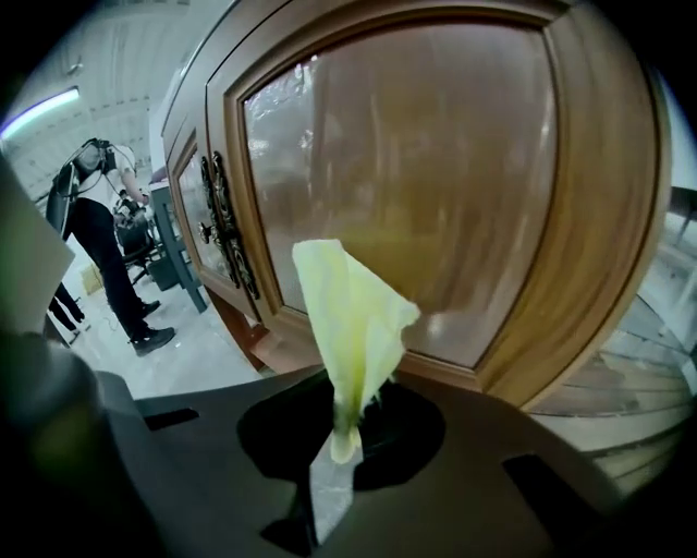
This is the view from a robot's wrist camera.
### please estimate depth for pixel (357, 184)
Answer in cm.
About 7 centimetres from the camera.

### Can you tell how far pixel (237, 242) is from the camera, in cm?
Pixel (237, 242) sits about 13 centimetres away.

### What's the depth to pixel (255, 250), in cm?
Roughly 13 centimetres.

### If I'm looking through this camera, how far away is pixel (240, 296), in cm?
19 centimetres.

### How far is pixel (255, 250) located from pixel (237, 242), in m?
That's roughly 0.02 metres.

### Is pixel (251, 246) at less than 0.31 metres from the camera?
yes

